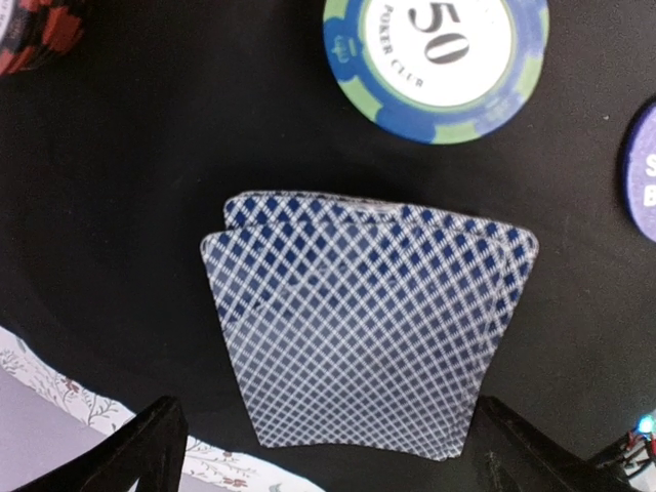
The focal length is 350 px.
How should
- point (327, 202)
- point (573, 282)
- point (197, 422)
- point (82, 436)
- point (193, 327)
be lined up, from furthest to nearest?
point (82, 436), point (197, 422), point (193, 327), point (573, 282), point (327, 202)

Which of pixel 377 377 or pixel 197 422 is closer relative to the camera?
pixel 377 377

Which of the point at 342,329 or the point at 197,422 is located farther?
the point at 197,422

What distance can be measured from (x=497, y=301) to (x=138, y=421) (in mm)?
90

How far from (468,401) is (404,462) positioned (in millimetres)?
83

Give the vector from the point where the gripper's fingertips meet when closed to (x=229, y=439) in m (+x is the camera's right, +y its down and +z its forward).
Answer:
(-0.048, 0.047, 0.058)

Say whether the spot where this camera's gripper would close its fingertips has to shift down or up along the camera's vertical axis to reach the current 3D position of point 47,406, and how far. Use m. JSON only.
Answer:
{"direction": "down", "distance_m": 0.070}

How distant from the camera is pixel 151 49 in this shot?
7.0cm

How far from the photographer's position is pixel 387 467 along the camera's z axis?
14.3cm

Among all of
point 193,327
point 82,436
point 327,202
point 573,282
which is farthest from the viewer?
point 82,436

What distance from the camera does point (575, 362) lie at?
10.1cm

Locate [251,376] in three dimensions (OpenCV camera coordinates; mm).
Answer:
(-19, 35, 86)

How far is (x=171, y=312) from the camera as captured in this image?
0.361 feet

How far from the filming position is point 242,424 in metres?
0.14

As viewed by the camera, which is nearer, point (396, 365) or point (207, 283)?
point (396, 365)

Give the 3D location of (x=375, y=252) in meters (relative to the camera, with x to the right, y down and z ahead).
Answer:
(0.010, 0.002, 0.067)

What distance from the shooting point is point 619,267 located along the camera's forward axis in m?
0.08

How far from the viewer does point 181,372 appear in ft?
0.42

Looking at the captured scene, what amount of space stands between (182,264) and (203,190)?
0.087 ft

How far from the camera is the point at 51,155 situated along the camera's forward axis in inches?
3.30

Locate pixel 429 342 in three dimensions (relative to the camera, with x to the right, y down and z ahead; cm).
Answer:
(2.4, 2.3, 7.5)

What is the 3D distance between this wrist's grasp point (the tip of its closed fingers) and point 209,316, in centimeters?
5.0

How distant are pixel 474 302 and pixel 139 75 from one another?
0.311ft

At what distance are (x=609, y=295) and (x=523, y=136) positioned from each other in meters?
0.07

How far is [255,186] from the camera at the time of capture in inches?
3.40

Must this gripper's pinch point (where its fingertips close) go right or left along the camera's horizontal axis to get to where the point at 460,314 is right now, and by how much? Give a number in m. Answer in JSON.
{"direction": "right", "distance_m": 0.028}

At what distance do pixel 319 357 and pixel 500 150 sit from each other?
0.07 m
